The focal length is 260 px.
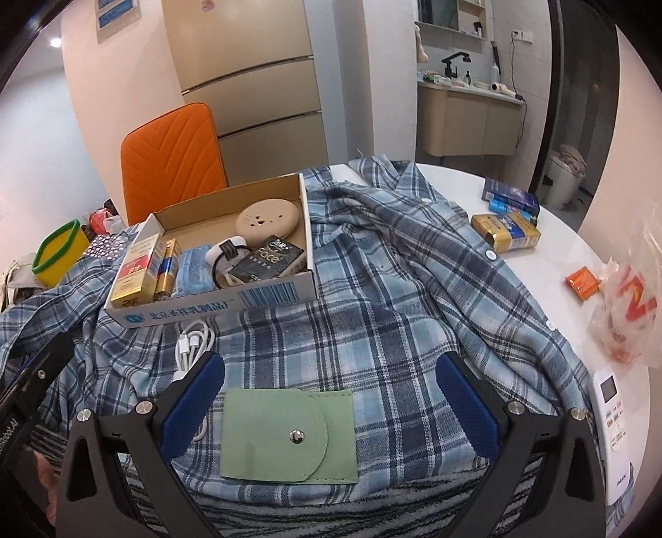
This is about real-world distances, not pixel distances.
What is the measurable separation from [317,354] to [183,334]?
0.407ft

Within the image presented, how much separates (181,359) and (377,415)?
0.164 m

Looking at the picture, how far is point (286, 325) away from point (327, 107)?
1.494m

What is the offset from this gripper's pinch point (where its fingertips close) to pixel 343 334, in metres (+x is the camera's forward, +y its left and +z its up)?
(0.071, -0.009, -0.007)

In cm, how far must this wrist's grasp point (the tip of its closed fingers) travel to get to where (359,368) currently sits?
6.3

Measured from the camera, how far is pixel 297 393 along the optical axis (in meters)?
0.170

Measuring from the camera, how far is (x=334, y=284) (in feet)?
0.778

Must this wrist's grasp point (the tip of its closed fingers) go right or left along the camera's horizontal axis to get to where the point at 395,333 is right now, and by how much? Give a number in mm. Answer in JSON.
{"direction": "right", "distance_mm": 49}

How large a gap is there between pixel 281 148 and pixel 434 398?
102.6cm

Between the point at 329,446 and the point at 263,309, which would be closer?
the point at 329,446

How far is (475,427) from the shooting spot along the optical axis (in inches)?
2.56

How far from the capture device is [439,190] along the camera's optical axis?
1.105ft

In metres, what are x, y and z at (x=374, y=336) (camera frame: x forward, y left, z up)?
(0.192, -0.034, -0.044)

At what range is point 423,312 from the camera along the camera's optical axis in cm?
20.3

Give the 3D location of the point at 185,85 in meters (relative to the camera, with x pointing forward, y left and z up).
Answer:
(0.616, 0.538, 0.714)

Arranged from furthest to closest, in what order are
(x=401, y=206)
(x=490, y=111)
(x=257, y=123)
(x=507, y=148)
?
1. (x=507, y=148)
2. (x=490, y=111)
3. (x=257, y=123)
4. (x=401, y=206)

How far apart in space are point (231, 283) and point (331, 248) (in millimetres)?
110

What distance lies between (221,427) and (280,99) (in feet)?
3.323

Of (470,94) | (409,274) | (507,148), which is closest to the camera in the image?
(409,274)

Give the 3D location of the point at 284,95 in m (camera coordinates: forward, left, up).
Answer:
(0.769, 0.175, 0.694)

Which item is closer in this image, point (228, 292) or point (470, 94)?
point (228, 292)

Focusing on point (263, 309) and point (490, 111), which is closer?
point (263, 309)

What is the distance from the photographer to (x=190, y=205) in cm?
31.4

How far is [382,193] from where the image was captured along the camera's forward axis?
28.4cm

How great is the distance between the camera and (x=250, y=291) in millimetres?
200

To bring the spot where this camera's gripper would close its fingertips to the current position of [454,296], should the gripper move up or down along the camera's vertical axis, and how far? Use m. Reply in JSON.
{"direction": "up", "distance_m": 0.022}

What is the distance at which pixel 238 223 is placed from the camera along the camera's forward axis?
0.288 m
